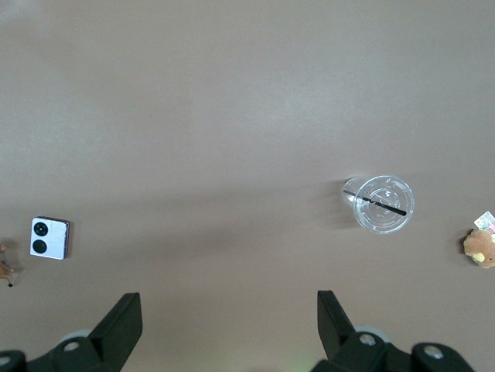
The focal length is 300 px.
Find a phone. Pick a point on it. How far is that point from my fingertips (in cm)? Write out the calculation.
Where the fingertips would meet: pixel (229, 296), depth ≈ 16.4 cm
Phone: pixel (49, 232), depth ≈ 63.8 cm
Forward = object depth − fingertip depth = 63.8 − 16.4 = 47.4 cm
Right of the fingertips ≈ -42.0 cm
Down from the fingertips ≈ 3.7 cm
Distance = √(forward² + right² + down²) = √(47.4² + (-42.0)² + 3.7²) = 63.4 cm
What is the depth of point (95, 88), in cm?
61.3
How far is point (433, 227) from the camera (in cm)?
62.9
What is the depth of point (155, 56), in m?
0.600
